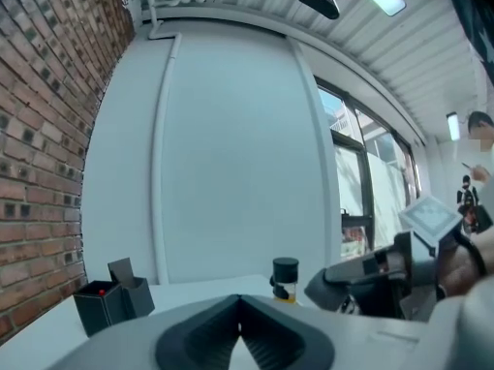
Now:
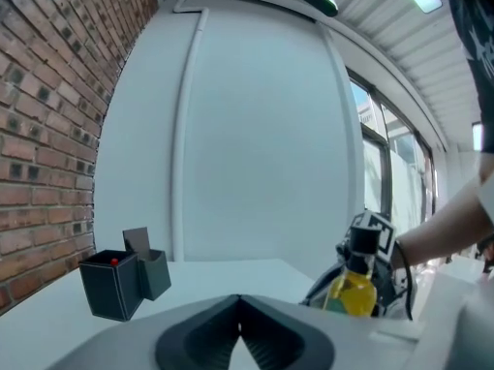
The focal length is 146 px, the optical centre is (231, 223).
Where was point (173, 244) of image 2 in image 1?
[157, 268]
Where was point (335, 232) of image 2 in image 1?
[314, 242]
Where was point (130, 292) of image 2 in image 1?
[117, 316]
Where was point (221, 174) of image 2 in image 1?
[196, 199]
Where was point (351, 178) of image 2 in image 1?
[325, 188]
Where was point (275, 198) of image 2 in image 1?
[250, 216]
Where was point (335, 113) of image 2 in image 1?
[305, 126]
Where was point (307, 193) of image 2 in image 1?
[281, 208]
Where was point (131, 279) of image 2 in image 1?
[117, 306]
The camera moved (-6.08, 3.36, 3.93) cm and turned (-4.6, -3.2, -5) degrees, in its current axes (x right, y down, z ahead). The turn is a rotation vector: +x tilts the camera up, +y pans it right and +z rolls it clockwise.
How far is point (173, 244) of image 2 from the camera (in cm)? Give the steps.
In image 1: (157, 268)
Lens distortion: too large to triangulate
Depth by eye ≈ 53.8 cm
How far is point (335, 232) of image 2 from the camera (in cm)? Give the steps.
In image 1: (314, 242)
Lens distortion: too large to triangulate
Depth by eye ≈ 66.0 cm
